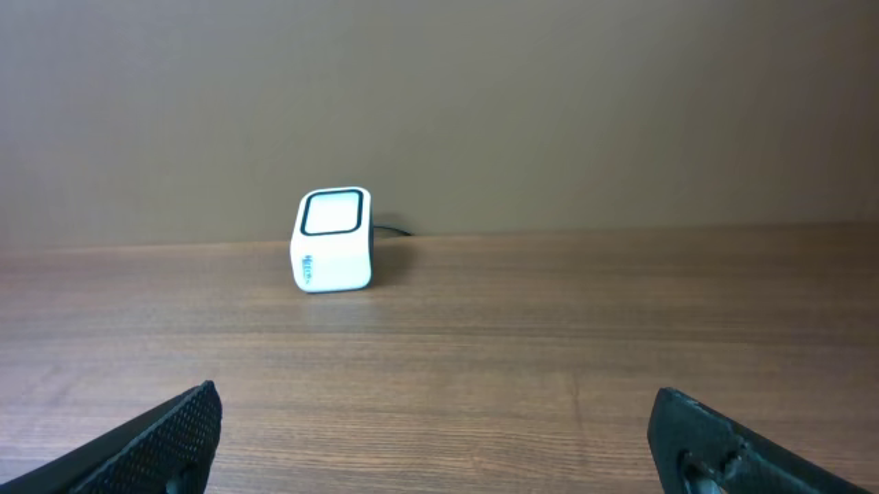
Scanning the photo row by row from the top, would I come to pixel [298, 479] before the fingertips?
No.
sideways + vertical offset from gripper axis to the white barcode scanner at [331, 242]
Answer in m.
Move 0.12 m left and 0.13 m down.
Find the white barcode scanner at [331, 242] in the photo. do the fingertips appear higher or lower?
The fingertips are lower in the photo.
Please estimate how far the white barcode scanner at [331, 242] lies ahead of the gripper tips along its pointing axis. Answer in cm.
Approximately 39 cm.
